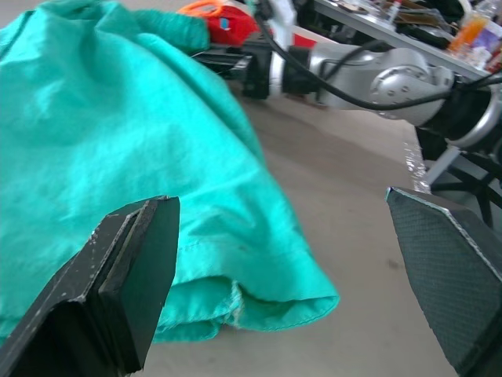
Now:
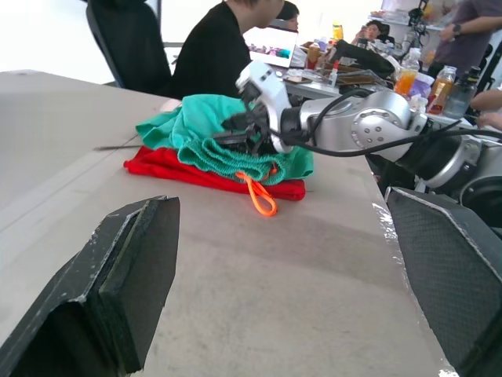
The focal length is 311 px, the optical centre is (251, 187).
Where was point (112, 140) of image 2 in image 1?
hidden
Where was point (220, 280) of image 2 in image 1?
hidden
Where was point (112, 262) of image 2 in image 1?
on the gripper
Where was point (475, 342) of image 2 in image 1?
on the gripper
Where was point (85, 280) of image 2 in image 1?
on the gripper
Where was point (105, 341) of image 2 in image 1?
on the gripper
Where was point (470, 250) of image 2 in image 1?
on the gripper
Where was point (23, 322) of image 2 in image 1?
on the gripper
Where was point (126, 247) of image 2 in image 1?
on the gripper
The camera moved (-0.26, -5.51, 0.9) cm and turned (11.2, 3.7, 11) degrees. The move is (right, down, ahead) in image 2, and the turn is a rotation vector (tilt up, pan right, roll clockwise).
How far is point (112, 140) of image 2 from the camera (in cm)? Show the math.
Match in image 1: hidden, so can't triangulate
Depth by eye ≈ 47.3 cm
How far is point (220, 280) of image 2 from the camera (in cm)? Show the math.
Match in image 1: hidden, so can't triangulate
Depth by eye ≈ 25.3 cm
